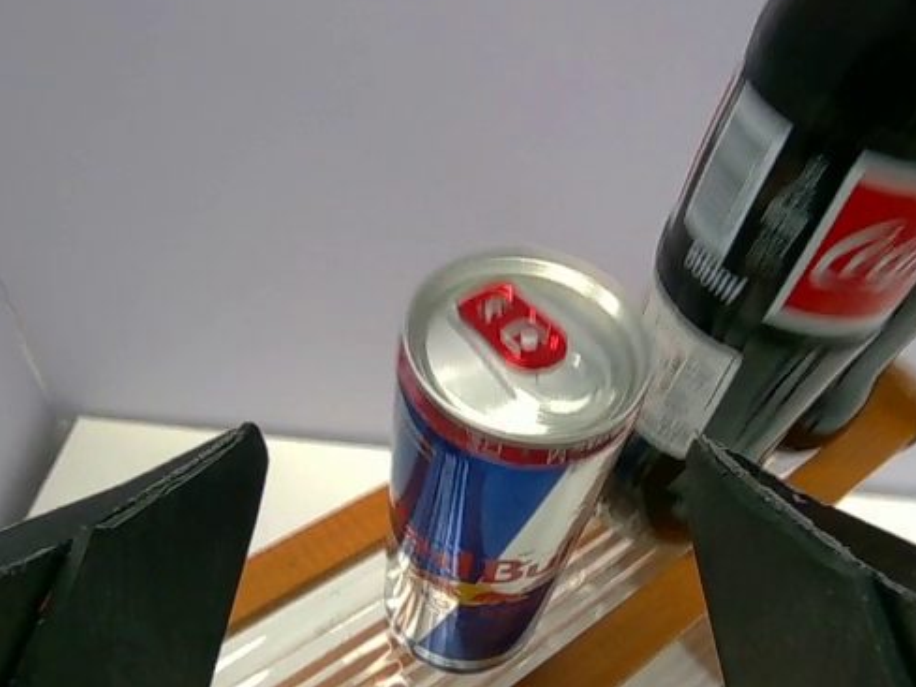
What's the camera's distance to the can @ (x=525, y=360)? 14.8 centimetres.
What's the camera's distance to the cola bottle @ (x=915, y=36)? 13.5 centimetres.
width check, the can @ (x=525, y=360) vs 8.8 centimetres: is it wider No.
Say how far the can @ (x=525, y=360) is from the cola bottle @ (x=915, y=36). 9.5 centimetres.
